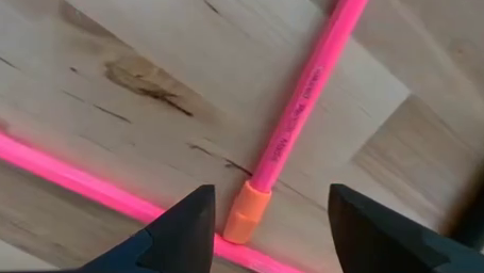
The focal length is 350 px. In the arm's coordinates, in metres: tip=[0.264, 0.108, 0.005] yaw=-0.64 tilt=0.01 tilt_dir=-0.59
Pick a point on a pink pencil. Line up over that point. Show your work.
Pink pencil: at (252, 198)
Spot straight below the gripper: (272, 177)
Offset right in the image ≈ -0.007 m
Offset up in the image ≈ -0.008 m
Image right, in the arm's axes = (cos(yaw), sin(yaw)) = (cos(-0.64), sin(-0.64)) = (0.802, -0.597)
Image up, in the arm's axes = (-sin(yaw), cos(yaw)) = (0.597, 0.802)
Move = offset right * image right + offset up * image up = -0.007 * (0.802, -0.597) + (-0.008) * (0.597, 0.802) = (-0.010, -0.002) m
Target = tip + move = (0.264, 0.108) + (-0.010, -0.002) = (0.254, 0.106) m
Distance to move = sqrt((-0.010)^2 + (-0.002)^2) = 0.010 m
Lined up to begin with (within 0.02 m)? 0.010 < 0.02, so yes
